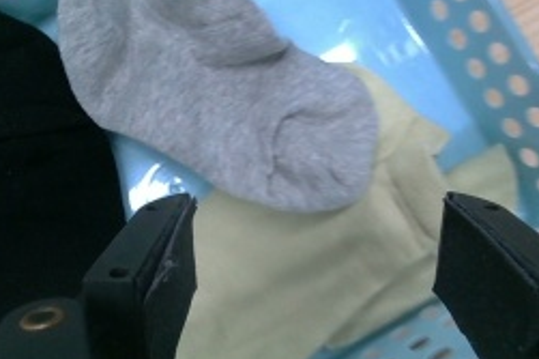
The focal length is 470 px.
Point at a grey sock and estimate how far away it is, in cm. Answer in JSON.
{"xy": [187, 76], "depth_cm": 18.5}
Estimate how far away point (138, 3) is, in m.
0.20
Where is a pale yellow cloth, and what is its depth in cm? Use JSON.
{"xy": [308, 278], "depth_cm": 18.9}
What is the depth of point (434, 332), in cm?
16.8
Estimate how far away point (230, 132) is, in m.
0.18
